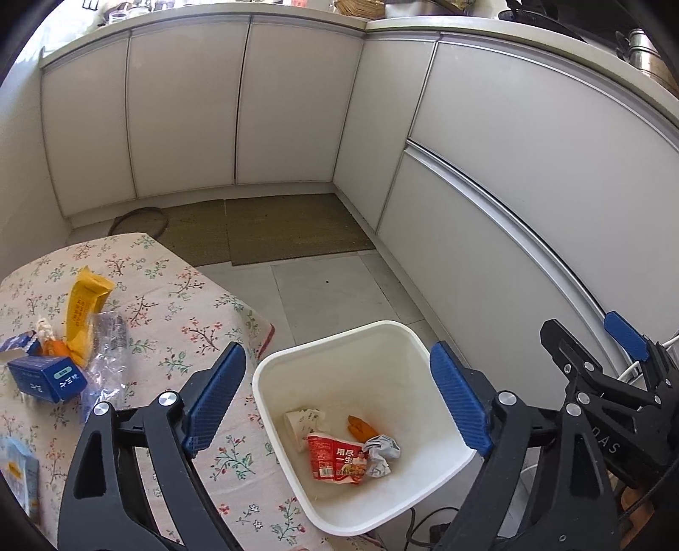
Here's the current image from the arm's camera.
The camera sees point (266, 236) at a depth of 85.3 centimetres.
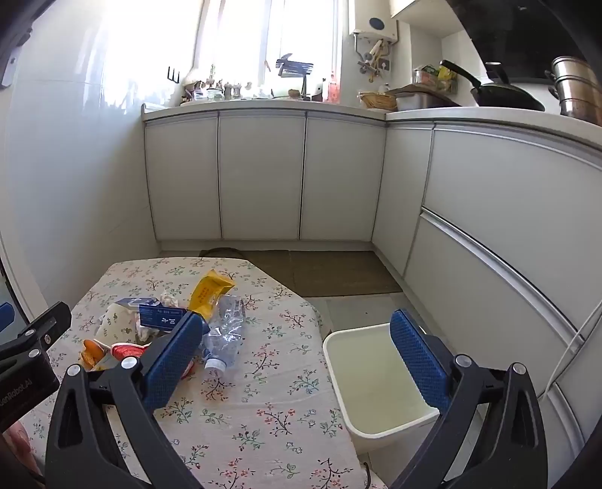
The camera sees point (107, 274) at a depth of 52.2 centimetres.
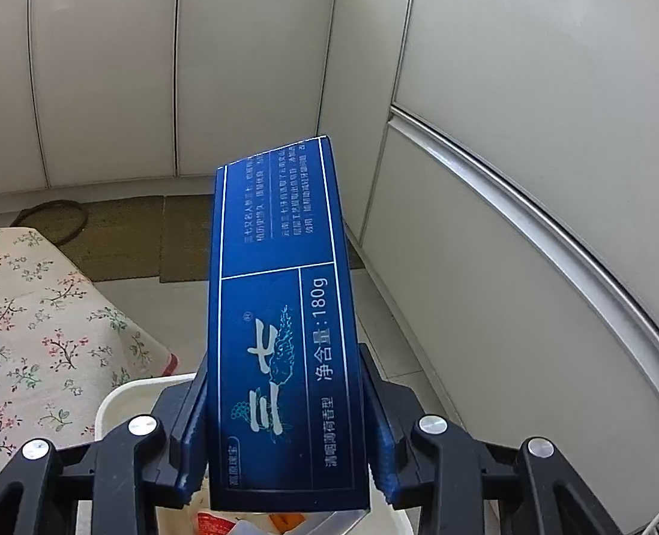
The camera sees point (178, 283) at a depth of 76.4 centimetres.
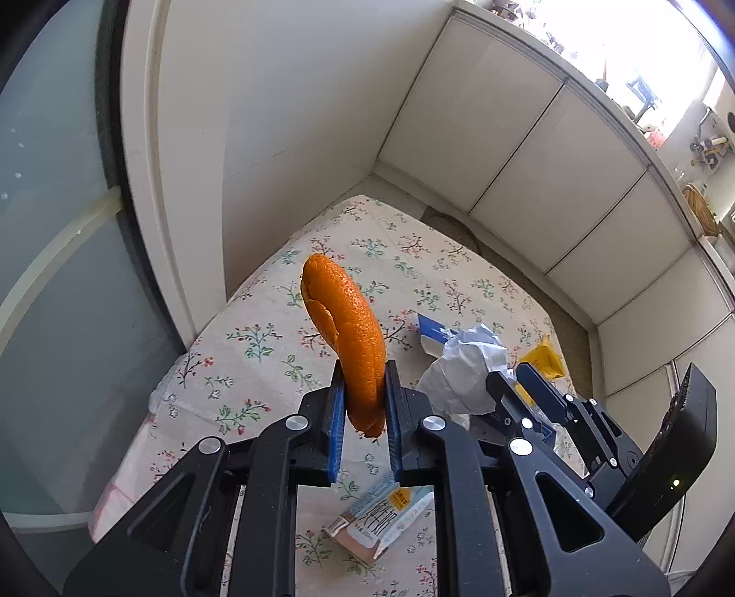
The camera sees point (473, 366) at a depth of 18.8 centimetres.
